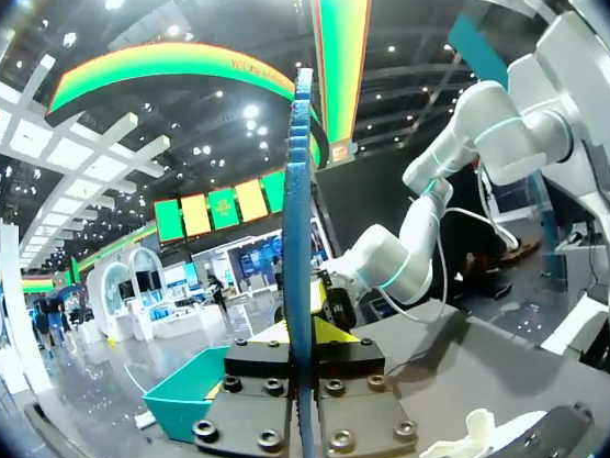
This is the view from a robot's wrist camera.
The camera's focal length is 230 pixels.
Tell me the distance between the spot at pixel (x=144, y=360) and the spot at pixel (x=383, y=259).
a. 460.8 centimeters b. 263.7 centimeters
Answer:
a. 460.8 centimeters
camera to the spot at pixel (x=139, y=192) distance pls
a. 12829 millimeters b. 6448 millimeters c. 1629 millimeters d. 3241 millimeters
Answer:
b. 6448 millimeters
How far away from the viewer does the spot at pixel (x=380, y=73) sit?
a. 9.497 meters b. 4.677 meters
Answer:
b. 4.677 meters
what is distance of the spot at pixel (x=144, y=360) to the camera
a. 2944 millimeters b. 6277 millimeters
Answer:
a. 2944 millimeters
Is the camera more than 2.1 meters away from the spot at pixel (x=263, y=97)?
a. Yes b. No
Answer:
a. Yes
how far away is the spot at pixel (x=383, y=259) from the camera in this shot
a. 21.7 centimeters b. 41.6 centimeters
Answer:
b. 41.6 centimeters
